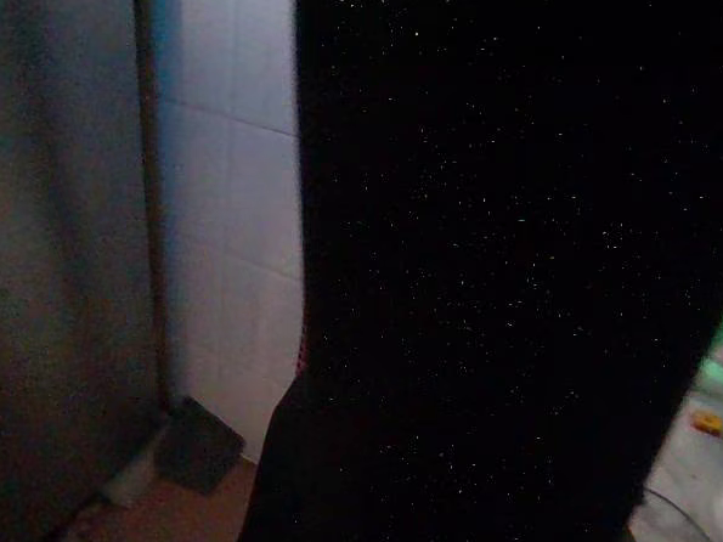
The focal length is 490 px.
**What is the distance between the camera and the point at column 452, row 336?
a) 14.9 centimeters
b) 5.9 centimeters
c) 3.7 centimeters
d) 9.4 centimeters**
b

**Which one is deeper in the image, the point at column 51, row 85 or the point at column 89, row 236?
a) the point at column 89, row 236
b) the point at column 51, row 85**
a

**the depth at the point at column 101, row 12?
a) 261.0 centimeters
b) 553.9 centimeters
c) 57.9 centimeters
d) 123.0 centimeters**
c

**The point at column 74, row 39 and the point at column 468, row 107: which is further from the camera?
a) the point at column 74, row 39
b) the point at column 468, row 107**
a

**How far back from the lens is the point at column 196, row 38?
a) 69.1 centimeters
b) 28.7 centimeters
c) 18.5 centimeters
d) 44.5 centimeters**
a

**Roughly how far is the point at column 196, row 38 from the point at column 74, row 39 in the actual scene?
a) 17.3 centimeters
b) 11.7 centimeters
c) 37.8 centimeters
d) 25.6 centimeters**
a

